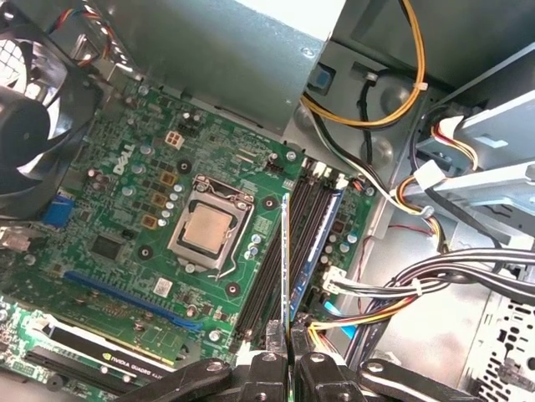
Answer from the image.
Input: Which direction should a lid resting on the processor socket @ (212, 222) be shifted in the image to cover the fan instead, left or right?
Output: Left.
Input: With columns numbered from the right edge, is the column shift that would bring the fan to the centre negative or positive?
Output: Negative.
